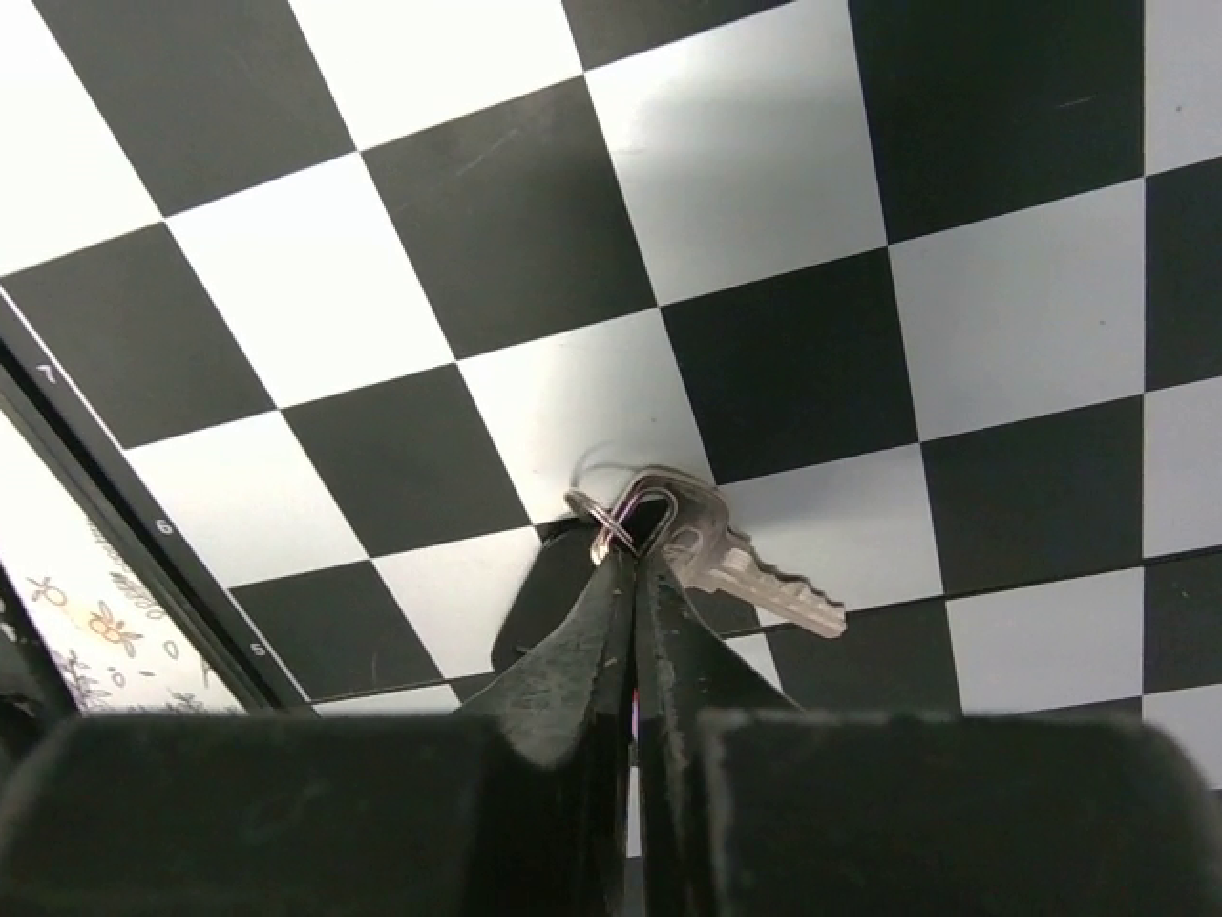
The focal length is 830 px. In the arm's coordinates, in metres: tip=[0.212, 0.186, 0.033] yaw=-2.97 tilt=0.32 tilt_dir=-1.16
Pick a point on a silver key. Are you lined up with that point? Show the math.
Silver key: at (713, 558)
Spot straight below the gripper: (639, 540)
Gap right in the image ≈ 0.014 m
Gap up in the image ≈ 0.000 m
Image right, in the arm's axes = (cos(yaw), sin(yaw)) = (cos(-2.97), sin(-2.97)) = (-0.985, -0.171)
Image up, in the arm's axes = (-sin(yaw), cos(yaw)) = (0.171, -0.985)
Move = gap right × image right + gap up × image up = 0.014 × (-0.985, -0.171) + 0.000 × (0.171, -0.985) = (-0.014, -0.002) m
Goal = tip + move = (0.212, 0.186) + (-0.014, -0.002) = (0.198, 0.184) m
Distance to move = √((-0.014)² + (-0.002)²) = 0.014 m
Lined up (within 0.02 m)? 0.014 < 0.02, so yes
